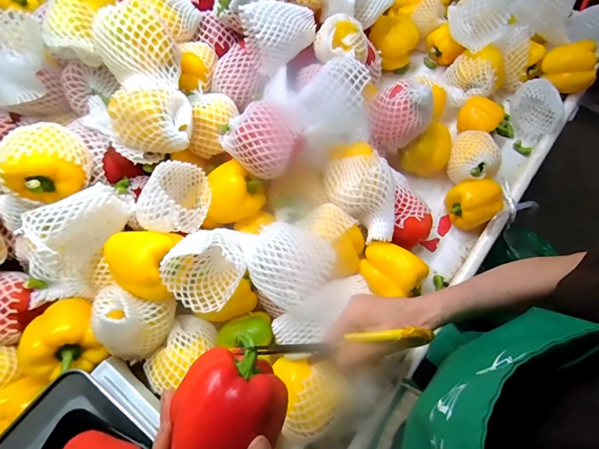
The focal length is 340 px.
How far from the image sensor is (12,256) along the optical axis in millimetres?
536

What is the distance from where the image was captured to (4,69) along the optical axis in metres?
0.466

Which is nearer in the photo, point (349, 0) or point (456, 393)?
point (456, 393)

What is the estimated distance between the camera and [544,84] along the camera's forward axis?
1.954 ft

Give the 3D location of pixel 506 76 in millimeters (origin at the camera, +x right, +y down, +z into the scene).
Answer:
(436, -312, 668)

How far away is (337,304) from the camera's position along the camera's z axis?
43.4 centimetres

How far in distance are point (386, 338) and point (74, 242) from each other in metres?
0.411

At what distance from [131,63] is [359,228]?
1.258ft

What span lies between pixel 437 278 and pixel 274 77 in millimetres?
411

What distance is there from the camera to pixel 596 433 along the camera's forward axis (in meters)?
0.166

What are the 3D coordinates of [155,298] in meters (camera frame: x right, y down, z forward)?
(-0.176, 0.093, 0.437)

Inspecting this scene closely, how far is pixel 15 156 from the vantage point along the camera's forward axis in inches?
16.94

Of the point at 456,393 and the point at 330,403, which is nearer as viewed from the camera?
the point at 456,393

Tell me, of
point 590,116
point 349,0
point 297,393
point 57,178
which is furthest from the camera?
point 590,116

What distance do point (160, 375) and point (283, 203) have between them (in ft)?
0.917

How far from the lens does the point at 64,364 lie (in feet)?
1.505

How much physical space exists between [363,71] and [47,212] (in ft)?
1.431

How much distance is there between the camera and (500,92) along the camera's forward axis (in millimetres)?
693

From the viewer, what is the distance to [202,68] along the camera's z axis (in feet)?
1.780

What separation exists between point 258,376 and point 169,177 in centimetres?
32.8

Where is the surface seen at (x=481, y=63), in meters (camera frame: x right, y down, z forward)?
(0.343, -0.300, 0.598)

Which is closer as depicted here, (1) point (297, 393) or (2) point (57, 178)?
(1) point (297, 393)

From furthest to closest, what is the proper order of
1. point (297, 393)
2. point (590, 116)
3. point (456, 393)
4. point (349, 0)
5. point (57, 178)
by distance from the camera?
1. point (590, 116)
2. point (349, 0)
3. point (57, 178)
4. point (297, 393)
5. point (456, 393)
